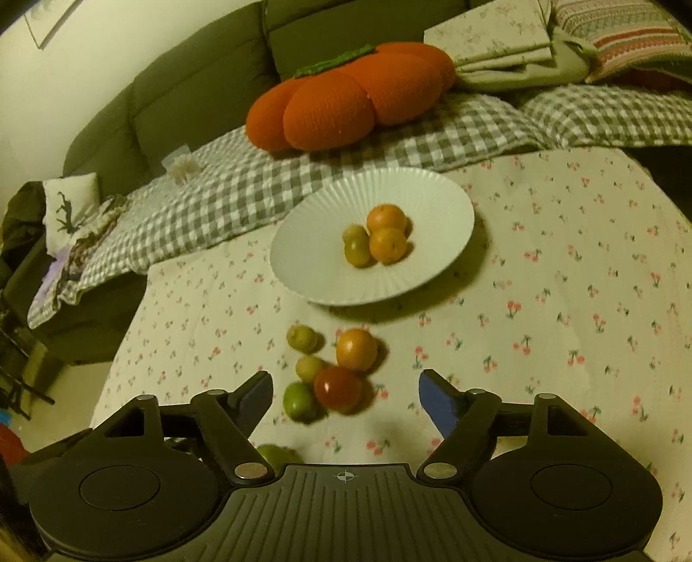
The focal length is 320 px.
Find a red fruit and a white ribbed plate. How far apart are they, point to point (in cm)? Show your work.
Red fruit: pixel (338, 389), depth ~ 21.8 cm
White ribbed plate: pixel (312, 259), depth ~ 33.0 cm
Offset across the image ~ 10.8 cm
Depth offset = 33.0 - 21.8 = 11.2 cm
Straight-line distance = sqrt(offset across the image**2 + depth offset**2) = sqrt(10.8**2 + 11.2**2) = 15.6 cm
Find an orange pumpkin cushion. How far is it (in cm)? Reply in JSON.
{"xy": [346, 95], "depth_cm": 35.2}
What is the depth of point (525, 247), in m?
0.27
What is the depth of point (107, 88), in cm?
85.1
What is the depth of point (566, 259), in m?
0.24
